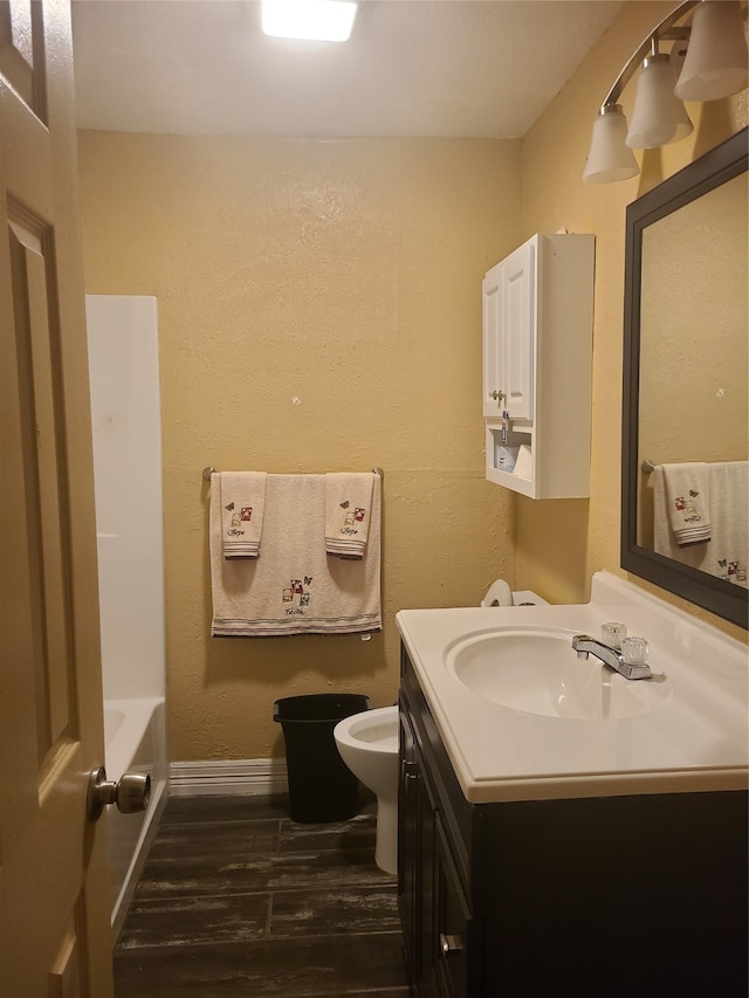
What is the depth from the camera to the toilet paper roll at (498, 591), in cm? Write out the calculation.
Edge pixels: (480, 602), (513, 602)
Physical span across the line of sight ≈ 11.4 cm
Span in pixels = 513 - 480 = 33 px
Focal length ≈ 740 px
Distance = focal length × physical span / span in pixels = 740 × 11.4 / 33 = 255.6 cm
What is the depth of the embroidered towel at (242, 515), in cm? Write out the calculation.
Edge pixels: (237, 472), (237, 559)
Physical span across the line of sight ≈ 30.8 cm
Span in pixels = 559 - 472 = 87 px
Distance = focal length × physical span / span in pixels = 740 × 30.8 / 87 = 262.0 cm
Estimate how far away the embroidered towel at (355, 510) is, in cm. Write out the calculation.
Edge pixels: (352, 473), (351, 559)
Physical span across the line of sight ≈ 31.1 cm
Span in pixels = √((352 - 351)² + (559 - 473)²) = 86 px
Distance = focal length × physical span / span in pixels = 740 × 31.1 / 86 = 267.6 cm
